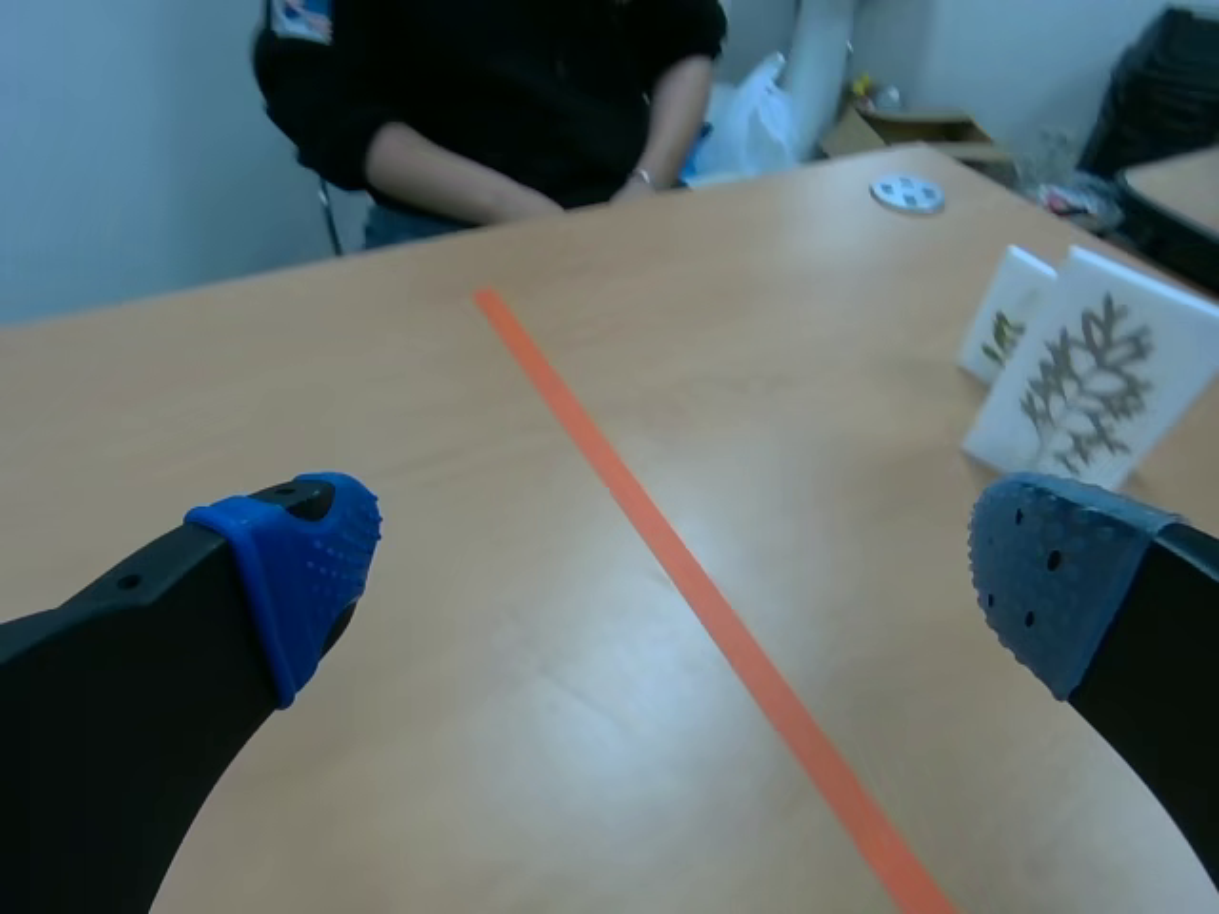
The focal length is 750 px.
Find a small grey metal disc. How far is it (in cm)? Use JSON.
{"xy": [909, 193], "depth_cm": 76.3}
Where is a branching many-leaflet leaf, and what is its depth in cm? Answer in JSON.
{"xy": [1090, 366], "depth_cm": 42.4}
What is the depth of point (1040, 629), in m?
0.09
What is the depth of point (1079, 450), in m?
0.45
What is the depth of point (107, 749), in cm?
6.7
